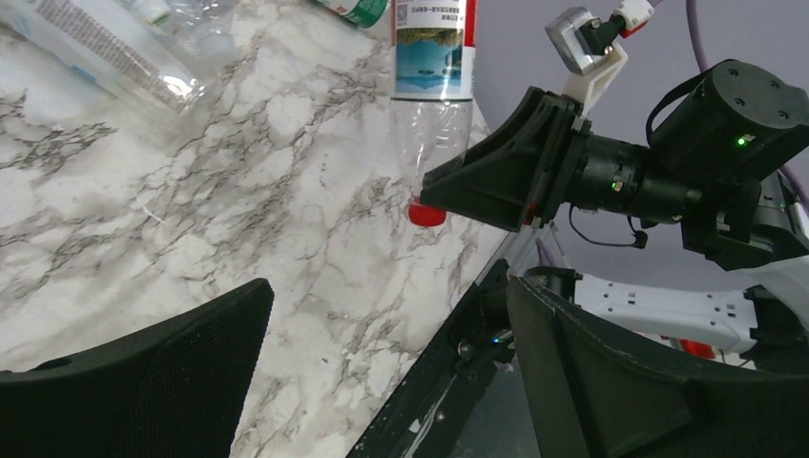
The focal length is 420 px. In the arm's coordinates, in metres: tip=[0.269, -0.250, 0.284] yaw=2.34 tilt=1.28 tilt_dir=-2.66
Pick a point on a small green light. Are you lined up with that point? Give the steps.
Small green light: pixel (739, 141)
Spot straight below the gripper: (166, 326)
Error right in the image ≈ 0.206 m
Error up in the image ≈ 0.100 m
Image right, in the arm's axes = (cos(yaw), sin(yaw)) = (cos(2.34), sin(2.34)) = (-0.696, 0.718)
Image up, in the arm's axes = (-sin(yaw), cos(yaw)) = (-0.718, -0.696)
Move = error right × image right + error up × image up = 0.206 × (-0.696, 0.718) + 0.100 × (-0.718, -0.696) = (-0.215, 0.078) m
Target = tip + move = (0.269, -0.250) + (-0.215, 0.078) = (0.054, -0.172) m
Length of the move = √((-0.215)² + 0.078²) = 0.229 m
Lined up (within 0.02 m)? 0.229 ≥ 0.02, so no
